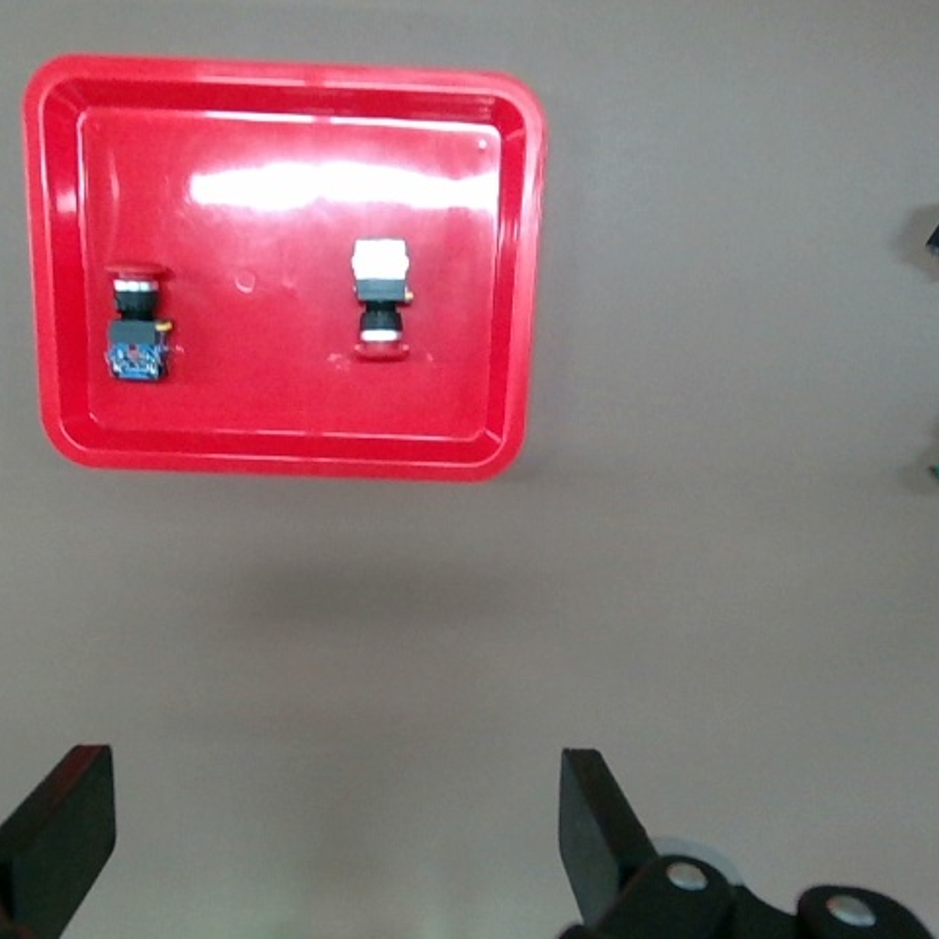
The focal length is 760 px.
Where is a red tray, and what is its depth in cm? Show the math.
Position in the image: (265, 257)
Opposite edges: (32, 259), (535, 278)
Apparent span = √((535 - 32)² + (278 - 259)²) = 503 px
True span ≈ 33.1 cm
Distance from the camera = focal length × true span / apparent span = 760 × 33.1 / 503 = 50.0 cm
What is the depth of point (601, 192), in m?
0.51
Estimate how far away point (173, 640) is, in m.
0.58
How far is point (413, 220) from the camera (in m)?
0.52
